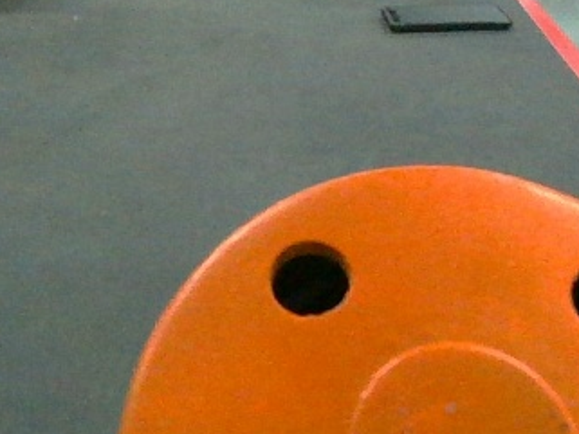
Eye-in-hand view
Pixel (538, 105) farther than pixel (69, 305) by?
Options: 595 mm | 298 mm
=> 298 mm
How much more depth does pixel (318, 105) have than pixel (217, 215)?
Options: 127 mm | 427 mm | 285 mm | 190 mm
=> 190 mm
What's the depth to pixel (567, 162)?
Options: 1225 mm | 2243 mm | 670 mm
=> 670 mm
Camera distance of pixel (469, 359)?
Options: 56 mm | 26 mm | 38 mm | 82 mm
=> 82 mm
How far would I have to move to get from pixel (567, 162) to pixel (69, 305) in a straight line?
Options: 458 mm | 254 mm | 141 mm
=> 458 mm
Give me the range from the camera to pixel (383, 357).
Options: 83 mm | 46 mm | 14 mm | 25 mm
=> 83 mm
Say how far pixel (538, 105) is from pixel (217, 215).
Options: 402 mm | 760 mm | 213 mm | 1437 mm
=> 402 mm
